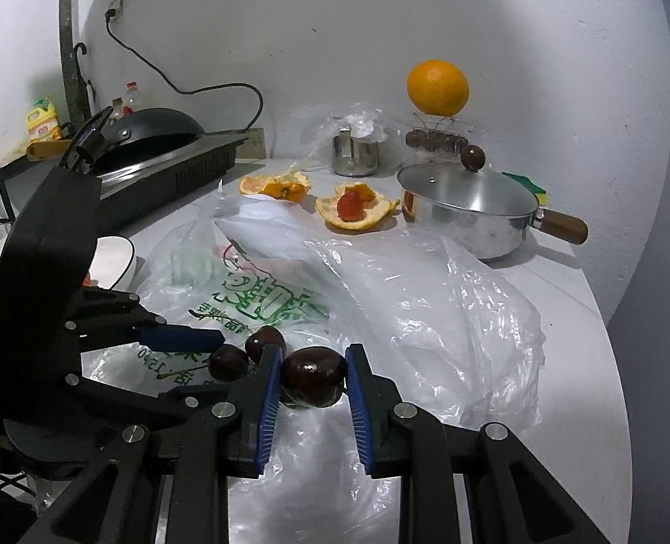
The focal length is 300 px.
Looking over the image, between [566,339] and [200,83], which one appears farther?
[200,83]

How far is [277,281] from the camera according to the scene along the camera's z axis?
0.860 ft

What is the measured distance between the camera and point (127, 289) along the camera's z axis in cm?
24.8

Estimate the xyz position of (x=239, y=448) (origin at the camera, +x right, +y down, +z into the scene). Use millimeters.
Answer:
(-24, 46, 66)

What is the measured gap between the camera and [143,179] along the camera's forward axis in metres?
0.37

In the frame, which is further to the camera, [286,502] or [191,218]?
[191,218]

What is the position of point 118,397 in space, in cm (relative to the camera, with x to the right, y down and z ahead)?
(-9.0, 5.4, 9.6)

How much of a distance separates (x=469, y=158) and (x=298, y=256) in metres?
0.22

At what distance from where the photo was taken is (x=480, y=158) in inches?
11.03

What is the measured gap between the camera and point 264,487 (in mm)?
131

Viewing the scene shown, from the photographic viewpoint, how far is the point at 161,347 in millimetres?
163

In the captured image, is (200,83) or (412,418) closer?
(412,418)

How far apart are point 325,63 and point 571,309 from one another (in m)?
0.59

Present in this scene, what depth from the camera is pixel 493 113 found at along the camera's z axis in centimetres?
45.5

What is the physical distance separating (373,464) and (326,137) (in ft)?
1.67

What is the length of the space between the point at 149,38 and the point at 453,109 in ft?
2.89

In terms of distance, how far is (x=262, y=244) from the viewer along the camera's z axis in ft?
0.68

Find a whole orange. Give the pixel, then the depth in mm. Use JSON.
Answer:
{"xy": [437, 87], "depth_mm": 349}

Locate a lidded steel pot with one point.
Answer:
(468, 207)
